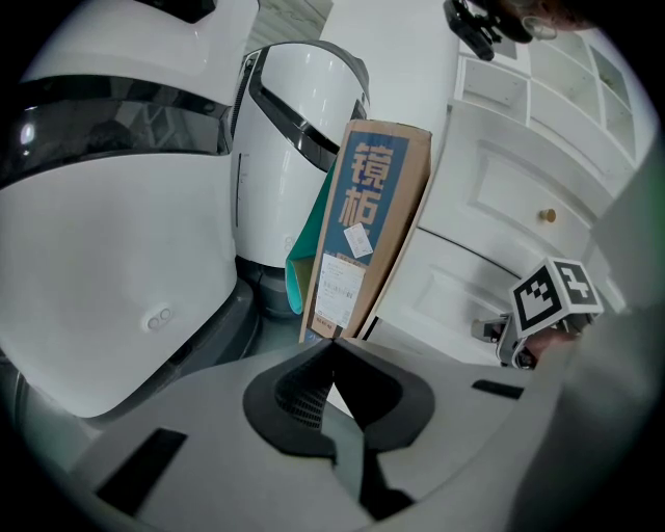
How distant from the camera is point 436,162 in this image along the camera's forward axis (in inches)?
7.63

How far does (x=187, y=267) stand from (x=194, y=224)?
0.245 ft

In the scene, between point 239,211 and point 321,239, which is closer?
point 321,239

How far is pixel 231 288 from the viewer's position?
0.38 metres

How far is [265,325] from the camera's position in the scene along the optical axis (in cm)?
59.1

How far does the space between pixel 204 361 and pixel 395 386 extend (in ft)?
1.29

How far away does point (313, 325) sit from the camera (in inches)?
17.92

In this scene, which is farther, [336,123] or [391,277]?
[336,123]

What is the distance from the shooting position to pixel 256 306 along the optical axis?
50.9 cm

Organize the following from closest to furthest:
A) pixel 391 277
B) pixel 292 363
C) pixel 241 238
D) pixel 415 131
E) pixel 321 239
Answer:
pixel 292 363 → pixel 415 131 → pixel 391 277 → pixel 321 239 → pixel 241 238

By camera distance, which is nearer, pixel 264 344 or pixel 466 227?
pixel 466 227

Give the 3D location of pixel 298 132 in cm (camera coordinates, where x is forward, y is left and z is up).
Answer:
(34.7, 8.8, 36.1)

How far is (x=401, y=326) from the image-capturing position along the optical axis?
0.33 m

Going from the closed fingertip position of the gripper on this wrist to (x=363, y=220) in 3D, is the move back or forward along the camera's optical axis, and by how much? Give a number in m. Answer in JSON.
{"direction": "forward", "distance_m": 0.168}

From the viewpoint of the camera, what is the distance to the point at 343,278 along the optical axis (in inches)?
13.49

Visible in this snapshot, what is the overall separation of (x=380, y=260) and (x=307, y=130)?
398mm

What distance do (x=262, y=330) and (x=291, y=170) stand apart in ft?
1.89

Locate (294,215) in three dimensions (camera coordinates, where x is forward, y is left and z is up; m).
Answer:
(0.448, 0.109, 0.148)

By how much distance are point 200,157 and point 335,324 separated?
1.500 ft

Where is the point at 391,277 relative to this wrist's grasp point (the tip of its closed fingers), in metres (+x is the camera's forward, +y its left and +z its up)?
(0.195, -0.113, 0.028)

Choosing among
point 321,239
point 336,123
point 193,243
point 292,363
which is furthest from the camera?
point 336,123

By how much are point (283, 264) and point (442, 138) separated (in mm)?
512

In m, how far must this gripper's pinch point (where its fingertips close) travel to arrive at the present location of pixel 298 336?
0.55

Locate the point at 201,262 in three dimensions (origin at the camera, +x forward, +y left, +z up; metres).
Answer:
(0.249, 0.247, 0.006)

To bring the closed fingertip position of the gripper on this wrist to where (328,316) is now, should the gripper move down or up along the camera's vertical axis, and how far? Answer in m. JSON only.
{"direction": "down", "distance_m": 0.083}

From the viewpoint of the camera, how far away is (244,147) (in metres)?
0.37

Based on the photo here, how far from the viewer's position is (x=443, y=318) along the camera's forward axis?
26.7 cm
